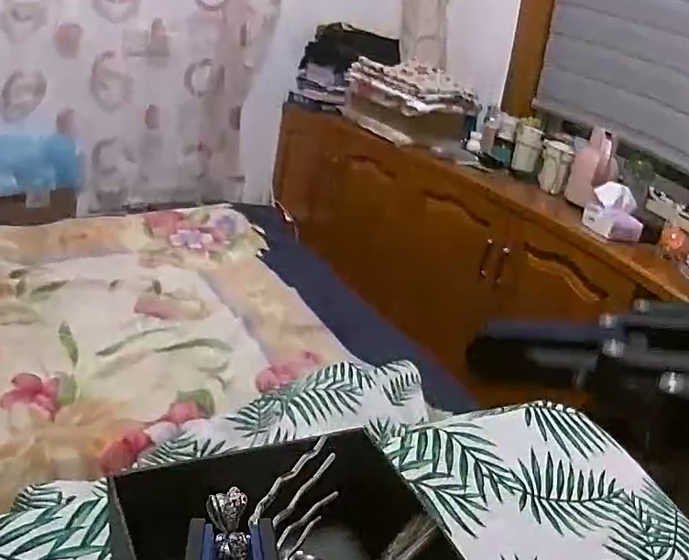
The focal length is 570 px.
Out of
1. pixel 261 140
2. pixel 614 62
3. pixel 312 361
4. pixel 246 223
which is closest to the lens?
pixel 312 361

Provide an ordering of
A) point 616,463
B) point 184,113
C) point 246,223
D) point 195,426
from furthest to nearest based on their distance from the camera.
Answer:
point 184,113
point 246,223
point 195,426
point 616,463

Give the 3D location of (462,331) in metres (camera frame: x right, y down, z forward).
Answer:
(0.336, 0.136, 1.583)

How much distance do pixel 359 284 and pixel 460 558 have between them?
1729 mm

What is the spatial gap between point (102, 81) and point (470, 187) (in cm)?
125.3

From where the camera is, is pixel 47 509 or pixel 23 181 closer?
pixel 47 509

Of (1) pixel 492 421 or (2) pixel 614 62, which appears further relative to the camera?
(2) pixel 614 62

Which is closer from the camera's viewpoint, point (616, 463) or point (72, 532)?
point (72, 532)

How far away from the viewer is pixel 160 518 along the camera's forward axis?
21.8cm

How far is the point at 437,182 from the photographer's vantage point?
1.631 metres

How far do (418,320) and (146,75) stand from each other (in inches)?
48.79

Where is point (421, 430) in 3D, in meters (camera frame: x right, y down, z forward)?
(0.055, 0.100, 0.375)

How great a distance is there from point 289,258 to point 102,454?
77.4cm

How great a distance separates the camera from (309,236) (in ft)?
7.101

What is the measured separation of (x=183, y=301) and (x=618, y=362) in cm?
96.3

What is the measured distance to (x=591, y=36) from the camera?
1.639m

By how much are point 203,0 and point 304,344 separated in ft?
4.753

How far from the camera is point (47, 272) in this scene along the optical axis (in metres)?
1.029

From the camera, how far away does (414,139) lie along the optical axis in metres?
1.745

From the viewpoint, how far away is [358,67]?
1.806m

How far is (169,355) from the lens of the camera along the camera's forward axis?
2.831ft

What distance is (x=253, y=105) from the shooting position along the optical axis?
2.141 m

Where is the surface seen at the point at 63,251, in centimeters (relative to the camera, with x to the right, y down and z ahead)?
(-59.5, -8.0, 111.3)
